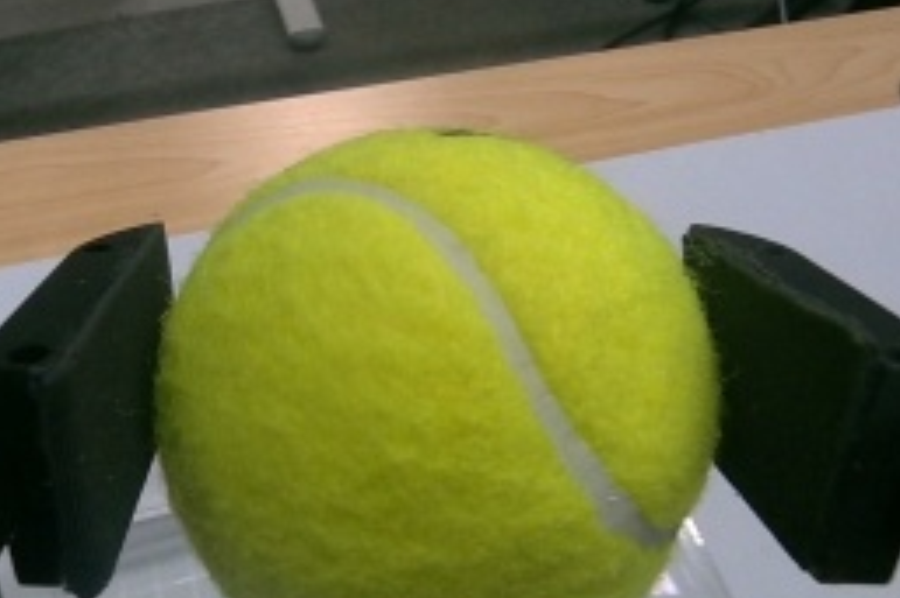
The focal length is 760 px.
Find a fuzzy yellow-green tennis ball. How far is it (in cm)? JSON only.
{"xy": [439, 403], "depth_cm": 7.6}
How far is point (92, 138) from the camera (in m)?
0.370
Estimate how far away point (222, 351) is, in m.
0.088
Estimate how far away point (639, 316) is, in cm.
8.4
